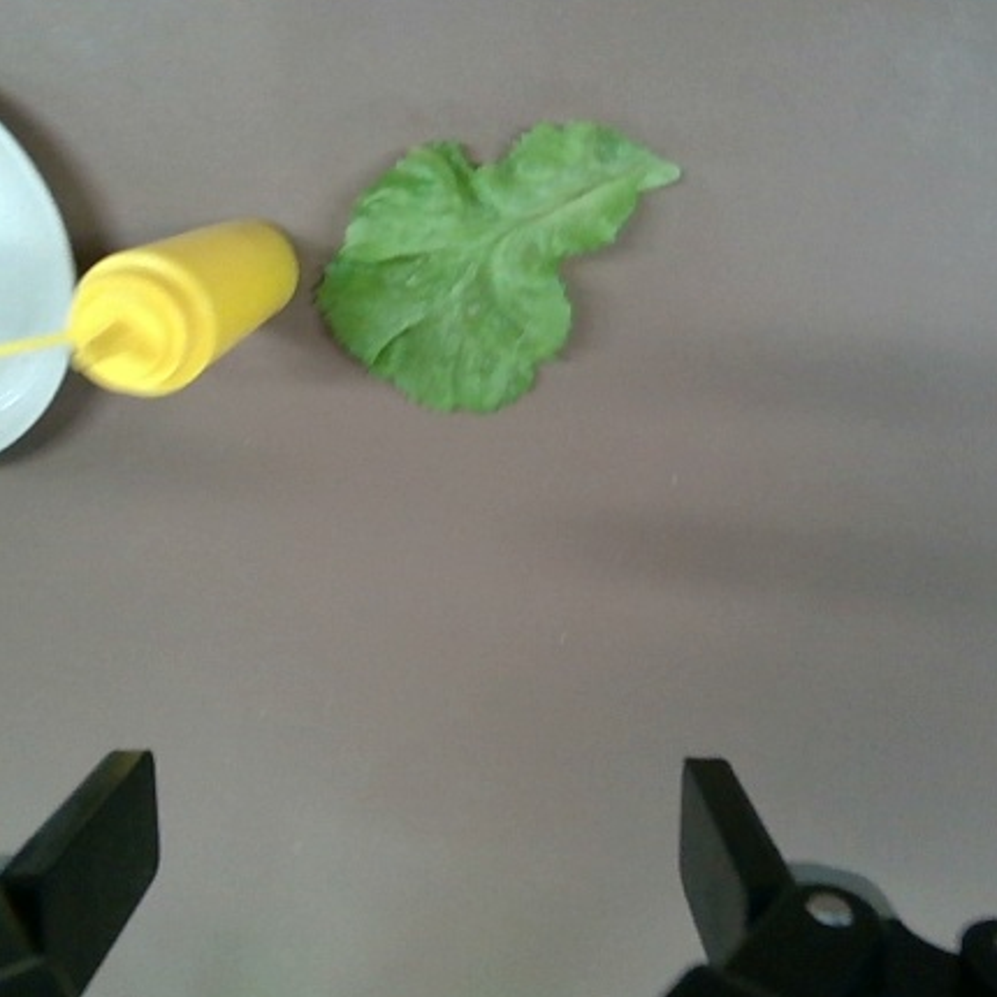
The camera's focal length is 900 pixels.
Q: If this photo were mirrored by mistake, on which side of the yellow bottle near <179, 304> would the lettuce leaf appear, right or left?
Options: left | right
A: left
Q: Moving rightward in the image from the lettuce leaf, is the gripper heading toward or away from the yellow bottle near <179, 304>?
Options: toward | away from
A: away from
